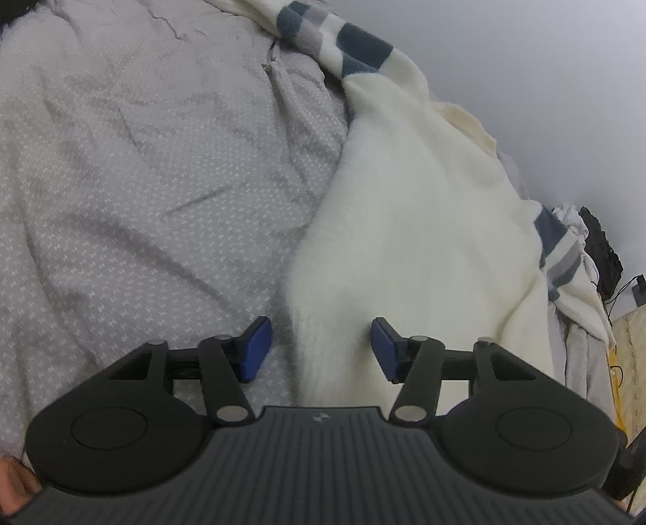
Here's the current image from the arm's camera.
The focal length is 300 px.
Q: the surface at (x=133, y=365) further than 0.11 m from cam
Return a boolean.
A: False
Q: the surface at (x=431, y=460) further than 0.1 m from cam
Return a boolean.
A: False
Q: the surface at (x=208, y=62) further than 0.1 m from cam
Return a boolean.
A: True
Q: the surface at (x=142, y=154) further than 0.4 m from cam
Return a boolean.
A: False
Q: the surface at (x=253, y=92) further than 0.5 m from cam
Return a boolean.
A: False
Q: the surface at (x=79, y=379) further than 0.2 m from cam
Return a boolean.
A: False
